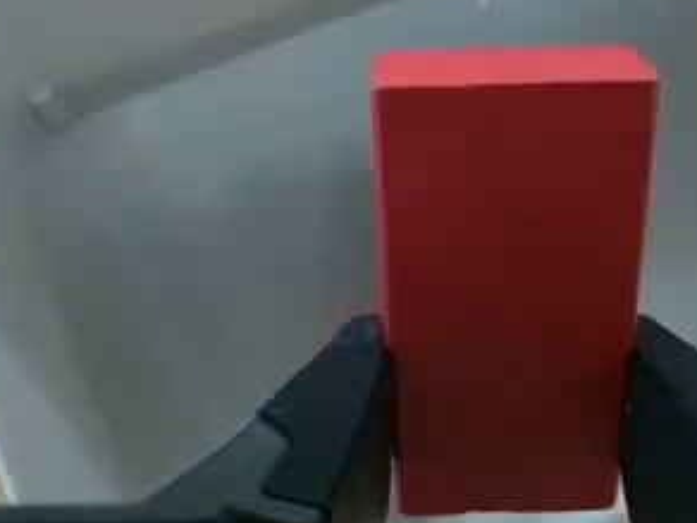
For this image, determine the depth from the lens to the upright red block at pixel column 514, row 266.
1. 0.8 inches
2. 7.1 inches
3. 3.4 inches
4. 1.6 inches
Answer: 3
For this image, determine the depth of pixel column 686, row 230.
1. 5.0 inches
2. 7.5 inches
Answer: 2
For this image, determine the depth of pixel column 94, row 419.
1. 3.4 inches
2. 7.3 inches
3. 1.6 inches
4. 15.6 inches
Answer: 2
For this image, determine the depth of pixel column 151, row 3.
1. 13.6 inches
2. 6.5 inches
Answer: 2
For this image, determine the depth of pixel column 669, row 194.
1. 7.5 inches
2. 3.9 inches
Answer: 1
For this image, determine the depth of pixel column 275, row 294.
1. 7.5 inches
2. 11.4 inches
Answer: 1
